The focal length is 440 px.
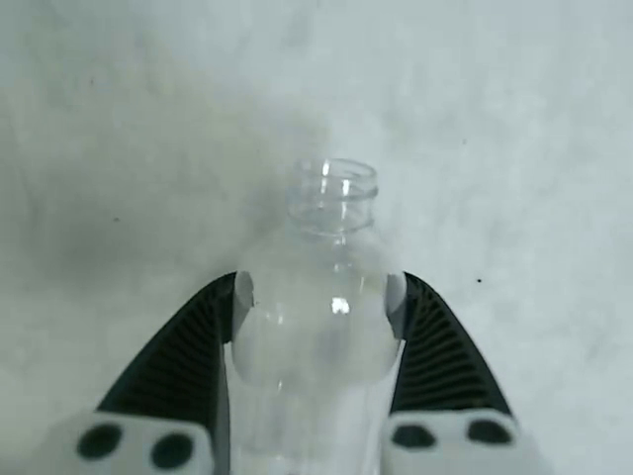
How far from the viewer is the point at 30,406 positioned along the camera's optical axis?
15.0 cm

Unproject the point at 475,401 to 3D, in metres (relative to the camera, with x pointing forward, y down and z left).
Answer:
(0.085, 0.031, -0.028)

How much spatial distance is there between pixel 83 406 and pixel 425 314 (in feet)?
0.39

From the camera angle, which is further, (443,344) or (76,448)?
(443,344)

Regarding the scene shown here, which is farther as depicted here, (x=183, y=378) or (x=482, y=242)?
(x=482, y=242)

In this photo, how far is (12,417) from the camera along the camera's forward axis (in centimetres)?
15.2

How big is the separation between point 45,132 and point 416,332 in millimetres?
111

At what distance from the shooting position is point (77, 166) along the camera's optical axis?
0.12m

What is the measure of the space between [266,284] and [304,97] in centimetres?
5.1

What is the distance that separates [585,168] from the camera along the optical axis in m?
0.12

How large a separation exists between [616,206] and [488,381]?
74 millimetres

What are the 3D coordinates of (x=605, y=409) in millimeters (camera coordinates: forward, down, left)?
(152, 58, -95)

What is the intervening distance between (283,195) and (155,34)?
51mm

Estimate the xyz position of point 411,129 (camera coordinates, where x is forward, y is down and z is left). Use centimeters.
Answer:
(12.0, -2.9, -2.3)

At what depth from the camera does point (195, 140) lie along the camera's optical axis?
0.397 feet

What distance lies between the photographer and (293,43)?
113 millimetres

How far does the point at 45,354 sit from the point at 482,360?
0.13m

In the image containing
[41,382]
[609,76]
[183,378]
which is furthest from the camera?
[41,382]

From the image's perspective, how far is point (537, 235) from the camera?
5.15 inches

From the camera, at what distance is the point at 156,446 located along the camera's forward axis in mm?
70

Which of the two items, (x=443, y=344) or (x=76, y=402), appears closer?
(x=443, y=344)

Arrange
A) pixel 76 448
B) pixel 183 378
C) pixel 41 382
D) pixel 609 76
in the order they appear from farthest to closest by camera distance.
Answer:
pixel 41 382, pixel 609 76, pixel 183 378, pixel 76 448

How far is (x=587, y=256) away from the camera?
5.25 inches
